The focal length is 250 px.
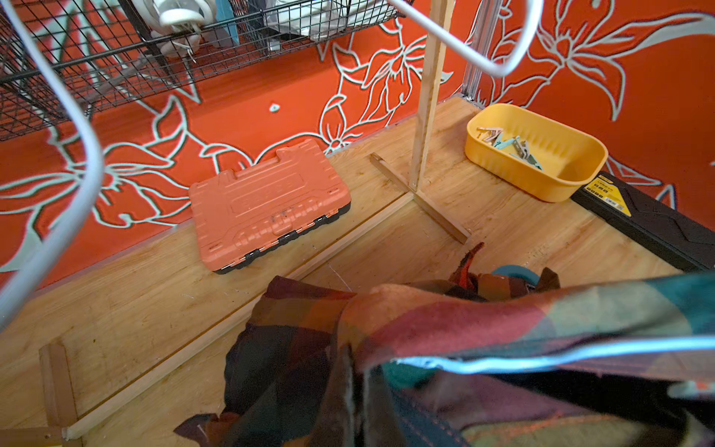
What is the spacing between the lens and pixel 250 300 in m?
0.41

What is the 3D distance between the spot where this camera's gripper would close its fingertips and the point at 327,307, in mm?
145

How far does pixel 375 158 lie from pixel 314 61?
0.22m

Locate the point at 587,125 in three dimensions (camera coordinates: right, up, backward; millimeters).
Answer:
(528, 198, -584)

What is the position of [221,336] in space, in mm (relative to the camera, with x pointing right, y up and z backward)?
(-213, -169, -378)

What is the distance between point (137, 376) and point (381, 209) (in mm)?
450

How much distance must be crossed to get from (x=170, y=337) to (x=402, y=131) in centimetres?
61.4

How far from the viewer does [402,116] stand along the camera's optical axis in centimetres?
71.3

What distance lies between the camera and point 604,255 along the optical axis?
42.6cm

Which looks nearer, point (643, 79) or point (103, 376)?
point (103, 376)

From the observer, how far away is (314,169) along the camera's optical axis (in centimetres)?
49.7

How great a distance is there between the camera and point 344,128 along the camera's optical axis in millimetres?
625

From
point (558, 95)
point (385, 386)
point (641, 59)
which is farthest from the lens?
point (558, 95)

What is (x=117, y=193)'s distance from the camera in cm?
43.7

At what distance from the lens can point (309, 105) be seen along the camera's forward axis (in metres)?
0.54

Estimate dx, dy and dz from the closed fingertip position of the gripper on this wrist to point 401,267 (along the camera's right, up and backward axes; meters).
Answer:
(0.069, -0.032, -0.337)

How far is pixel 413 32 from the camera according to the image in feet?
1.89

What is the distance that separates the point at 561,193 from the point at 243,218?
0.58 m

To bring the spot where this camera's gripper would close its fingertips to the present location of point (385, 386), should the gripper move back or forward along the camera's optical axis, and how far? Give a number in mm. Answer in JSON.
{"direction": "back", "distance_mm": 23}

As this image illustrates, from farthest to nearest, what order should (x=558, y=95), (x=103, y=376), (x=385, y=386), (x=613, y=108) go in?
1. (x=558, y=95)
2. (x=613, y=108)
3. (x=103, y=376)
4. (x=385, y=386)

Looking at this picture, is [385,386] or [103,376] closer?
[385,386]

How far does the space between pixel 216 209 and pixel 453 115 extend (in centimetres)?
61.5

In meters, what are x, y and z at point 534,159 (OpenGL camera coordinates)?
(0.377, 0.115, -0.546)

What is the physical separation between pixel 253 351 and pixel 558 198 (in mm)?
556

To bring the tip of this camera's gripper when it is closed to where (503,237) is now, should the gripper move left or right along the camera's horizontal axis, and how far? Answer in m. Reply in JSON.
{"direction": "right", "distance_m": 0.258}

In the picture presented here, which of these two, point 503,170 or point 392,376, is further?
point 503,170

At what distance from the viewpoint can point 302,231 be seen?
45.1 cm
